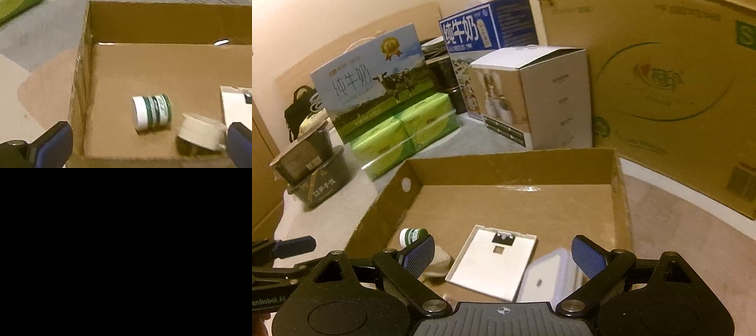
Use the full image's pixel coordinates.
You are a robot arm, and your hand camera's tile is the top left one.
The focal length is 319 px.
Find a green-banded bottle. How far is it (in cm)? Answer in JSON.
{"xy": [152, 113], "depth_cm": 28.5}
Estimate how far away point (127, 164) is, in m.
0.20
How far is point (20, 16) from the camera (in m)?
0.44
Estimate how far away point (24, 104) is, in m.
0.32
